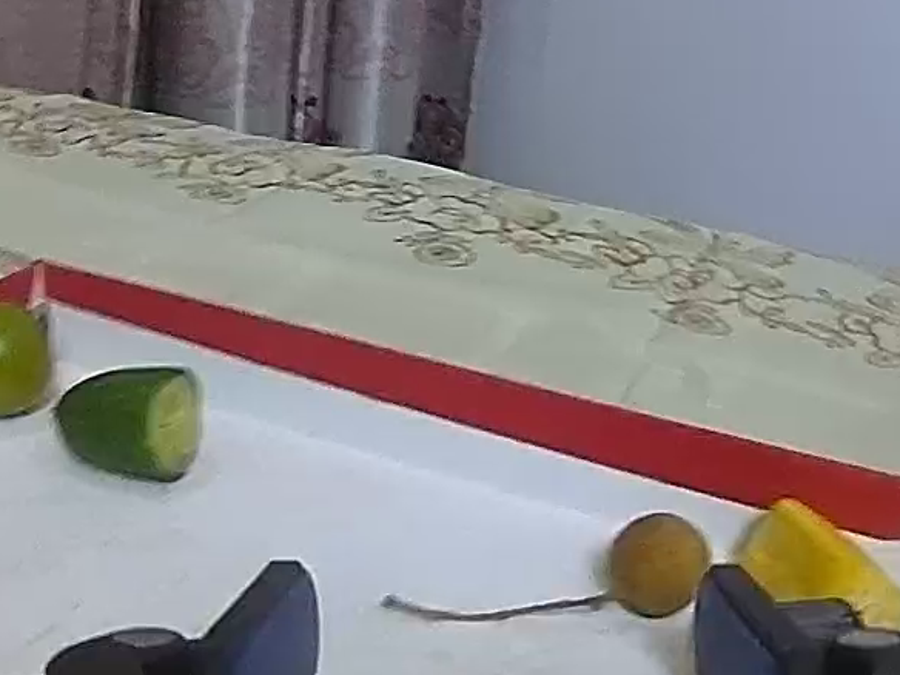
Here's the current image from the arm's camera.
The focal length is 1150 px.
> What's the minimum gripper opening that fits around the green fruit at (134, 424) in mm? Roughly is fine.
30
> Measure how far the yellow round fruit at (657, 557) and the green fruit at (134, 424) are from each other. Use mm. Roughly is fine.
145
